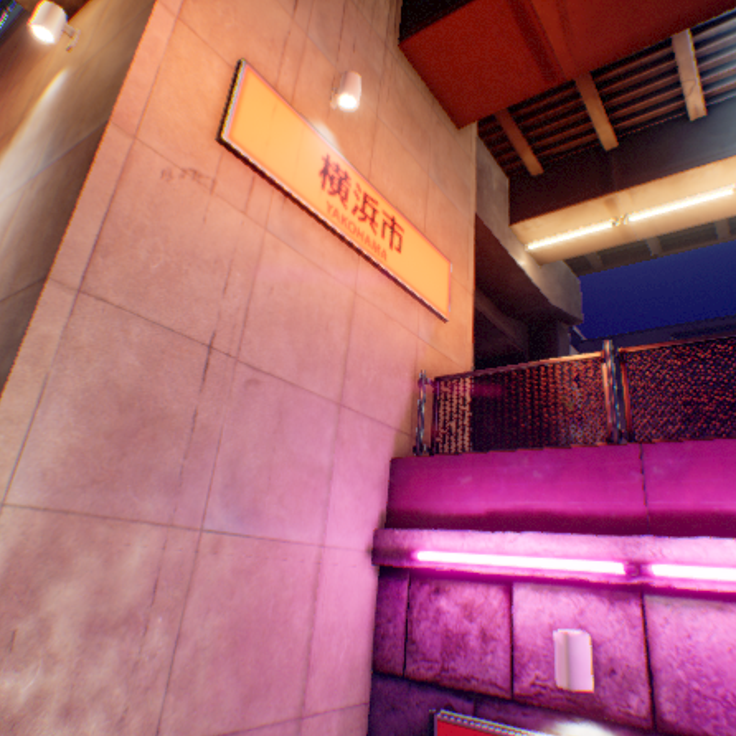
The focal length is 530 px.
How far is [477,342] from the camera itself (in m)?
15.9

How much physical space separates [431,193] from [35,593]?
24.7 ft

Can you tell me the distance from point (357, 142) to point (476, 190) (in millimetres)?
4924

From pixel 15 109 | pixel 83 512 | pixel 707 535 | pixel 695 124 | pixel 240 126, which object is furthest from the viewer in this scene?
pixel 695 124

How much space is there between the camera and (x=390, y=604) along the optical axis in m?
6.06

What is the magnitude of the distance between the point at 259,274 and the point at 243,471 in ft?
6.41

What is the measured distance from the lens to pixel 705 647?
166 inches

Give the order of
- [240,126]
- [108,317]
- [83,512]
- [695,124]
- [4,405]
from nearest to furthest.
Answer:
[4,405], [83,512], [108,317], [240,126], [695,124]

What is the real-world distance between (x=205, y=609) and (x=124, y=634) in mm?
667

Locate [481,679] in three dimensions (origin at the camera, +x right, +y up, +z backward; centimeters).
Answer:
(110, -297, -520)

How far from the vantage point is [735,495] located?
442 centimetres

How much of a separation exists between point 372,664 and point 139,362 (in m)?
4.12

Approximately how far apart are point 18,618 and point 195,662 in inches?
55.8

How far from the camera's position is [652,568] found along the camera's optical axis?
171 inches

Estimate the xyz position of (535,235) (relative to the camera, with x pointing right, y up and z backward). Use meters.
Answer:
(4.25, 3.39, -12.97)

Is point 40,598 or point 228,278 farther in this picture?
point 228,278

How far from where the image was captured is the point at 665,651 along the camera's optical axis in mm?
4361

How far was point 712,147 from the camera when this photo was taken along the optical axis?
1020 centimetres

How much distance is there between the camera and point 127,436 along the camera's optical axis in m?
4.14

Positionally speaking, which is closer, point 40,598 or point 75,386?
point 40,598

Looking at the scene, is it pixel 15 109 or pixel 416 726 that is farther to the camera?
pixel 15 109

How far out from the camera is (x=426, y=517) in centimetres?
619

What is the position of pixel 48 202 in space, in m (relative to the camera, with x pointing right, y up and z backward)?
(-2.71, 1.43, -4.58)
